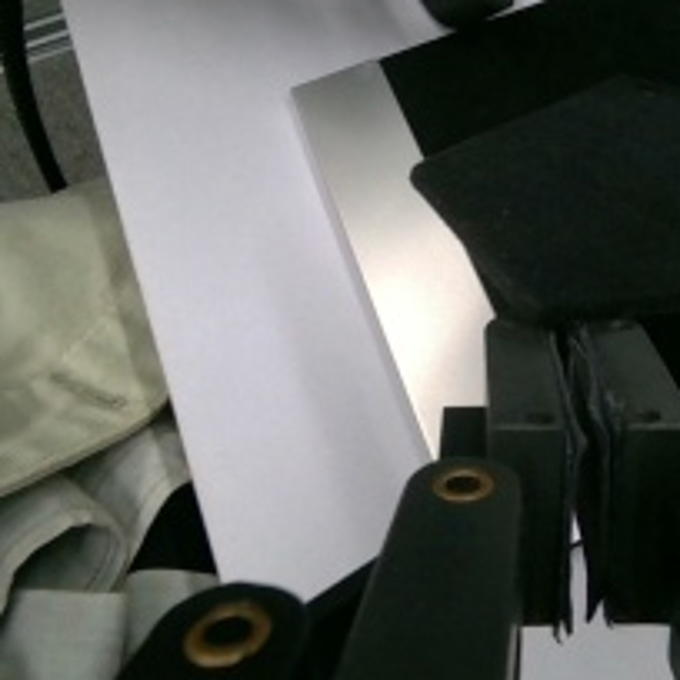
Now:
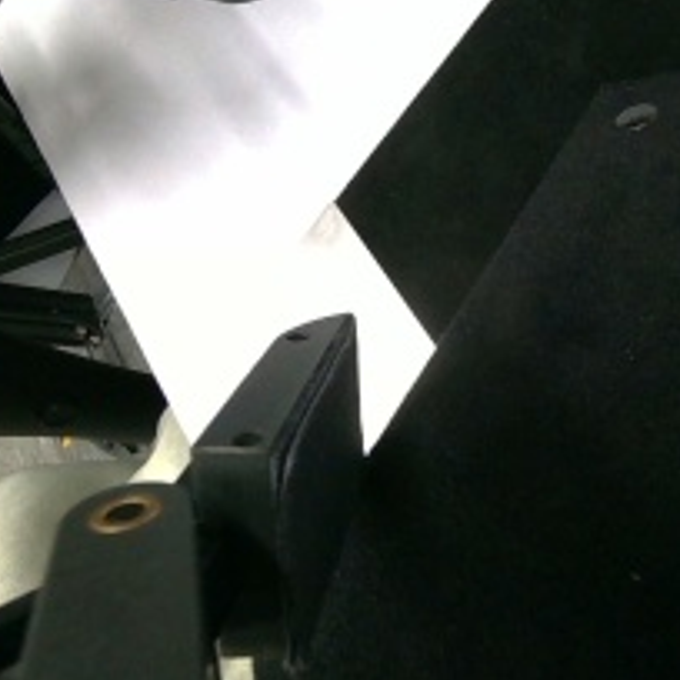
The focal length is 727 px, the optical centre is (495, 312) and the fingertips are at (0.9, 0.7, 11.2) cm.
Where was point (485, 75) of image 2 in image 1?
[538, 34]
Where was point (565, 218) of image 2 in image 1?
[603, 115]
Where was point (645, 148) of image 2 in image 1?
[655, 108]
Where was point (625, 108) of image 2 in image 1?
[639, 85]
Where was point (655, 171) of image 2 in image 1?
[663, 112]
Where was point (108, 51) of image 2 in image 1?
out of view
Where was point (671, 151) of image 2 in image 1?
[673, 116]
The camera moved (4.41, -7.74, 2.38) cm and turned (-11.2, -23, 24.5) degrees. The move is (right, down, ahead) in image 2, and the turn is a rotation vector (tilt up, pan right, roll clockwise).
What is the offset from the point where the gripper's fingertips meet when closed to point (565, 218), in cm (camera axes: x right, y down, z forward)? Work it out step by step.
In image 1: (603, 115)
Lens distortion: small
Without the rotation = (603, 115) rotated by (11.2, 23, -24.5) degrees = (799, -190)
Disparity in y = -190 - 218 = -408 px
Pixels from centre = -190 - 312 = -502 px
Depth = (focal length * move down - pixels from centre * move ahead) / disparity = (727 * (-7.74) - (-502) * 2.38) / (-408) = (-5626.98 - (-1194.76)) / (-408) = -4432.22 / (-408) = 10.9 cm
Right of the camera = (x - centre x) * depth / focal length = (565 - 495) * 10.9 / 727 = 1.0 cm
Down from the camera = (y - centre y) * depth / focal length = (218 - 312) * 10.9 / 727 = -1.4 cm
From the fingertips = (right, down, depth) - fingertips = (1.0, -1.4, 10.9) - (0.9, 0.7, 11.2) = (0.1, -2.1, -0.3) cm
Would closing now pinch that exact spot? no
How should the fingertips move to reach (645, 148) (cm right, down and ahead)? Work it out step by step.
In image 1: (655, 108)
Lens distortion: small
Without the rotation = (655, 108) rotated by (11.2, 23, -24.5) degrees = (863, -242)
Disparity in y = -242 - 148 = -390 px
Pixels from centre = -242 - 312 = -554 px
Depth = (focal length * move down - pixels from centre * move ahead) / disparity = (727 * (-7.74) - (-554) * 2.38) / (-390) = (-5626.98 - (-1318.52)) / (-390) = -4308.46 / (-390) = 11.0 cm
Right of the camera = (x - centre x) * depth / focal length = (645 - 495) * 11.0 / 727 = 2.3 cm
Down from the camera = (y - centre y) * depth / focal length = (148 - 312) * 11.0 / 727 = -2.5 cm
From the fingertips = (right, down, depth) - fingertips = (2.3, -2.5, 11.0) - (0.9, 0.7, 11.2) = (1.4, -3.2, -0.2) cm
Would closing now pinch that exact spot? no
